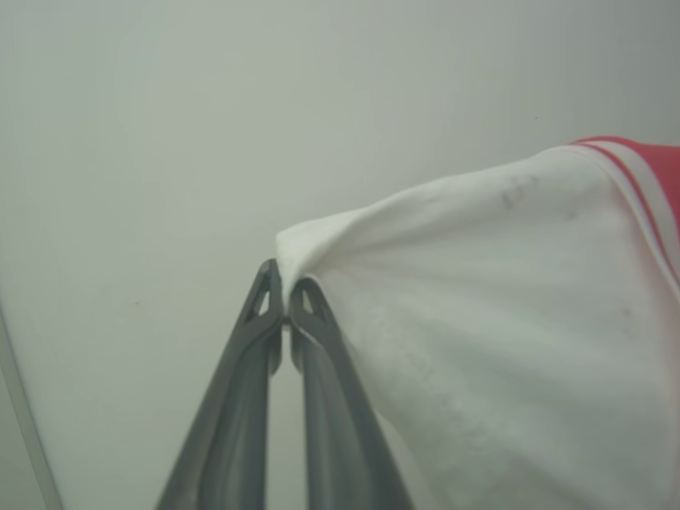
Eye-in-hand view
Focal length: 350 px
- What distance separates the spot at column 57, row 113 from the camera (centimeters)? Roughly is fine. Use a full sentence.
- Seen from the camera, the spot at column 57, row 113 lies at a depth of 61 centimeters.
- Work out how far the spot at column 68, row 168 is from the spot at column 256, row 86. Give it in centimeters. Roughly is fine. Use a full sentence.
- Taking depth into account, the spot at column 68, row 168 and the spot at column 256, row 86 are 40 centimeters apart.
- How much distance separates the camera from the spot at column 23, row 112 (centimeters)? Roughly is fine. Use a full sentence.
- The depth of the spot at column 23, row 112 is 57 centimeters.
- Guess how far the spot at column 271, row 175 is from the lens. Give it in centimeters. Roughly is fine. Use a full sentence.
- The spot at column 271, row 175 appears at a camera distance of 63 centimeters.
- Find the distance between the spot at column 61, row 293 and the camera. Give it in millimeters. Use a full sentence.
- The spot at column 61, row 293 is at a depth of 597 millimeters.
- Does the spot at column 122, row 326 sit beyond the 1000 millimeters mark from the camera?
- no
